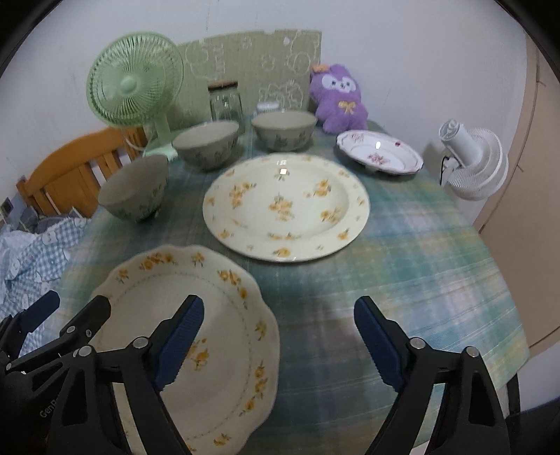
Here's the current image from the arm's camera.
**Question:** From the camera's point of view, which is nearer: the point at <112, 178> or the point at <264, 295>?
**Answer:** point at <264, 295>

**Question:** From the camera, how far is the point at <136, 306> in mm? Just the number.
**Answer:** 187

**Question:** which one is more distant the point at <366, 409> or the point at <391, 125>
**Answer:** point at <391, 125>

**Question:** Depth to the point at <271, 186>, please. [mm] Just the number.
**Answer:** 314

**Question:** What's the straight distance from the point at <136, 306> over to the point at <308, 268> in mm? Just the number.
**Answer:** 193

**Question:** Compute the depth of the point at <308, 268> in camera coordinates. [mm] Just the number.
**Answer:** 229

